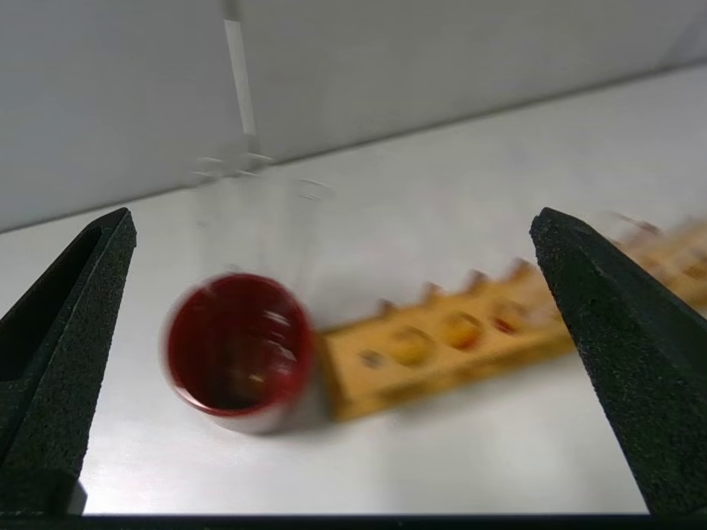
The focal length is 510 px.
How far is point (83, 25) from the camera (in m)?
0.290
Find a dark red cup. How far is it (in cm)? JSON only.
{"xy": [240, 354], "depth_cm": 34.5}
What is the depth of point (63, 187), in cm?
40.8
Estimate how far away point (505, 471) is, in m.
0.327
